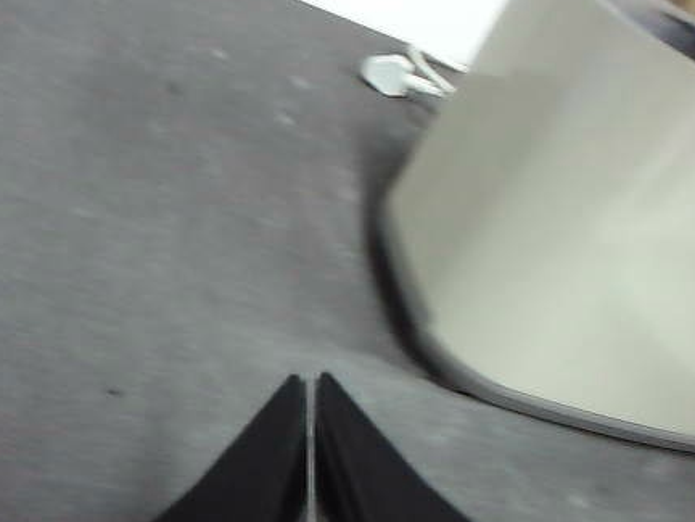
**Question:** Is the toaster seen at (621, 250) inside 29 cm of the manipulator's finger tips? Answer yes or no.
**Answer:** Yes

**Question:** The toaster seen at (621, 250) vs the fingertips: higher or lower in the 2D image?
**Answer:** Higher

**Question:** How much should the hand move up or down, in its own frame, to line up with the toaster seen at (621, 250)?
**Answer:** 3.7 cm down

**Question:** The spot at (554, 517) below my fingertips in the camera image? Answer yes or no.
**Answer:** Yes

